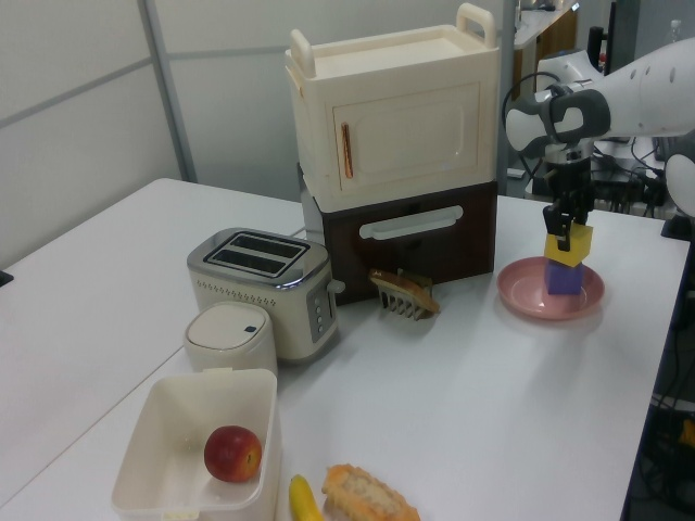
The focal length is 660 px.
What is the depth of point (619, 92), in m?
0.813
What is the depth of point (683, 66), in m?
0.704
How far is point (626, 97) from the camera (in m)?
0.805
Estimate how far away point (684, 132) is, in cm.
76.2
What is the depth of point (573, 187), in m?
1.157
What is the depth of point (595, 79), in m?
1.015
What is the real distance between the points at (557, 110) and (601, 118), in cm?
8.4
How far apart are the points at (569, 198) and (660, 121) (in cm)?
42.4
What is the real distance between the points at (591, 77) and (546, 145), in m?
0.135
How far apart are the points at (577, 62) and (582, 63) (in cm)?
0.9
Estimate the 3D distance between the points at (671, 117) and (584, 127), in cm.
13.5
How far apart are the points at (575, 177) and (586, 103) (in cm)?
31.8
